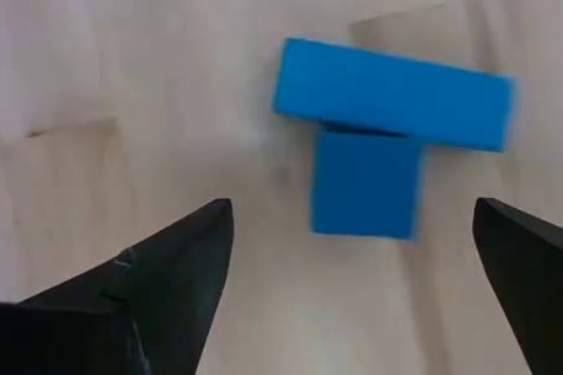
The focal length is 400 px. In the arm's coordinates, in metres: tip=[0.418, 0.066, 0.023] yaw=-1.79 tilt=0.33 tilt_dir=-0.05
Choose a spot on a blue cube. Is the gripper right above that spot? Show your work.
Blue cube: pixel (366, 165)
Spot straight below the gripper: (364, 219)
Gap right in the image ≈ 0.001 m
Gap up in the image ≈ 0.015 m
Image right, in the arm's axes = (cos(yaw), sin(yaw)) = (cos(-1.79), sin(-1.79)) = (-0.217, -0.976)
Image up, in the arm's axes = (-sin(yaw), cos(yaw)) = (0.976, -0.217)
Move = gap right × image right + gap up × image up = 0.001 × (-0.217, -0.976) + 0.015 × (0.976, -0.217) = (0.014, -0.004) m
Goal = tip + move = (0.418, 0.066) + (0.014, -0.004) = (0.432, 0.062) m
Length of the move = √(0.014² + (-0.004)²) = 0.015 m
Lined up (within 0.02 m)? 0.015 < 0.02, so yes
